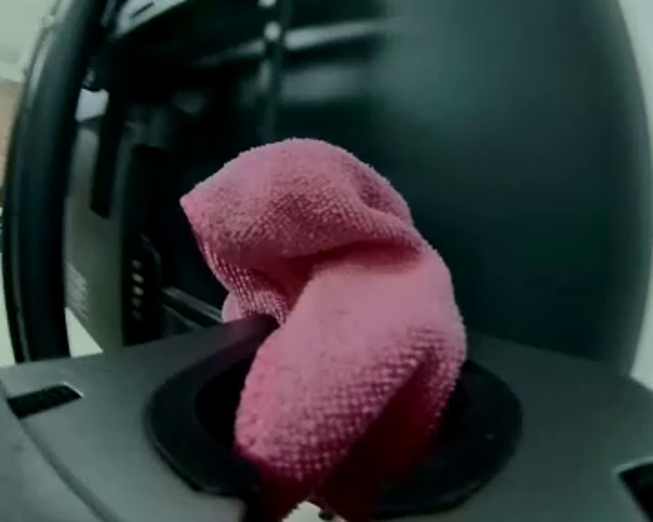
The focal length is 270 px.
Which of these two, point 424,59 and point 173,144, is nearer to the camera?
point 424,59

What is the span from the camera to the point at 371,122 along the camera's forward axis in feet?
0.564

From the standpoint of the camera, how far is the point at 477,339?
0.264 ft

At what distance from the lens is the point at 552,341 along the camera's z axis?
0.149m

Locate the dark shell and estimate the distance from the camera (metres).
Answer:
(493, 113), 0.136 metres

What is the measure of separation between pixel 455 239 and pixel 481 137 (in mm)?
67

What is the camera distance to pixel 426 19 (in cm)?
13.6

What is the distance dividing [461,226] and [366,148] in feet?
0.273

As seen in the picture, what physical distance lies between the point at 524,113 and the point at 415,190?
87 millimetres

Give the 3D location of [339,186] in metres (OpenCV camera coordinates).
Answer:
(0.003, -0.021, 0.075)

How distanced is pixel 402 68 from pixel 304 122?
8.6 centimetres

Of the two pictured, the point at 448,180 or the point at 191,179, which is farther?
the point at 191,179

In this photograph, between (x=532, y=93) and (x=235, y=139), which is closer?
(x=532, y=93)

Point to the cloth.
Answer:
(331, 335)

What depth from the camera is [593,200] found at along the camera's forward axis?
122 mm

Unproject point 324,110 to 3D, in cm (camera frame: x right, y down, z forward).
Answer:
(-0.3, -11.2, 18.5)

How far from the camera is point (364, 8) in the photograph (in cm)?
15.2

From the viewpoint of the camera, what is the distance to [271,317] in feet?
0.310

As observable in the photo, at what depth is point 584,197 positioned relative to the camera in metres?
0.124
